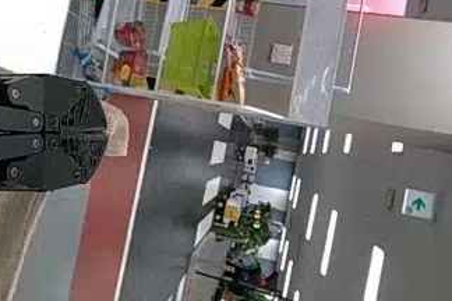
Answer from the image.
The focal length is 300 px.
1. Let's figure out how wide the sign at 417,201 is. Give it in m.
Maybe 0.25 meters.
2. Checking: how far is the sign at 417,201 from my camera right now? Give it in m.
Looks like 2.59 meters.
